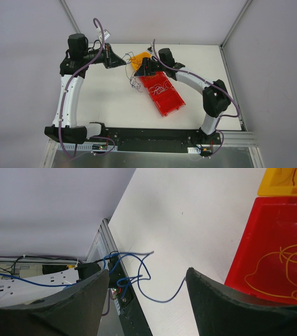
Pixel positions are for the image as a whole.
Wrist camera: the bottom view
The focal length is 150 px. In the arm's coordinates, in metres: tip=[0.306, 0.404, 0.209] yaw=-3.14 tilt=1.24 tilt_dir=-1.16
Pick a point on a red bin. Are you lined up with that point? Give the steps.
Red bin: at (276, 238)
Spot straight below the gripper: (227, 274)
Error right in the image ≈ 0.077 m
Error up in the image ≈ 0.051 m
Image right, in the arm's axes = (cos(yaw), sin(yaw)) = (cos(-3.14), sin(-3.14)) = (-1.000, -0.002)
Image up, in the arm's axes = (-sin(yaw), cos(yaw)) = (0.002, -1.000)
Move = error right · image right + error up · image up = 0.077 · (-1.000, -0.002) + 0.051 · (0.002, -1.000) = (-0.077, -0.051) m
Goal = tip + move = (0.306, 0.404) + (-0.077, -0.051) = (0.229, 0.353) m
Distance to move = √((-0.077)² + (-0.051)²) = 0.092 m
Lined up (within 0.02 m)? 0.092 ≥ 0.02, so no
